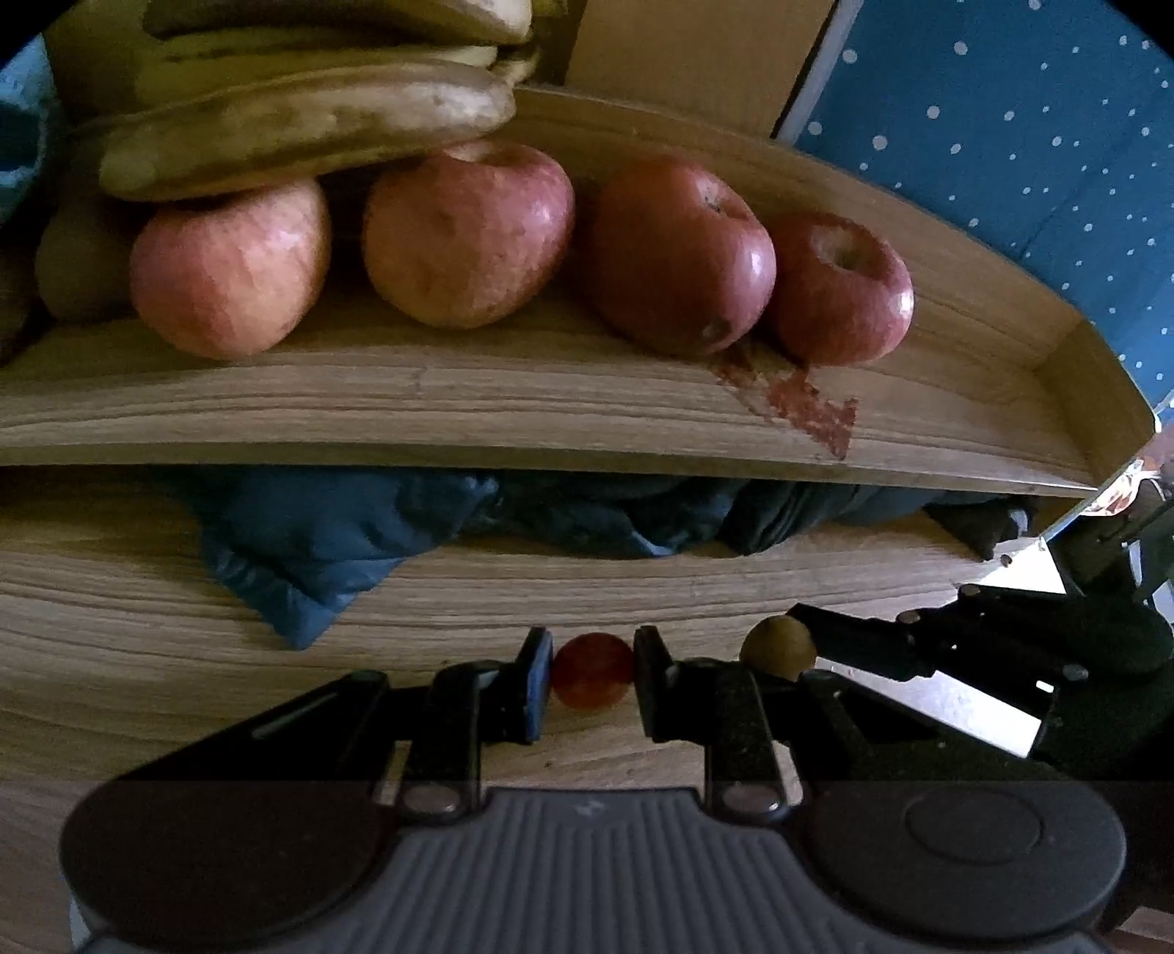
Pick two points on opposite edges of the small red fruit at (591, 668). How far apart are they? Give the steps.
Actual size ≈ 2.3 cm
Endpoints: (591, 632), (591, 712)
Size in the image = 712 − 632 = 80 px
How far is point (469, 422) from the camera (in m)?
0.149
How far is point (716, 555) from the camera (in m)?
0.228
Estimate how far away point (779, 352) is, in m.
0.205
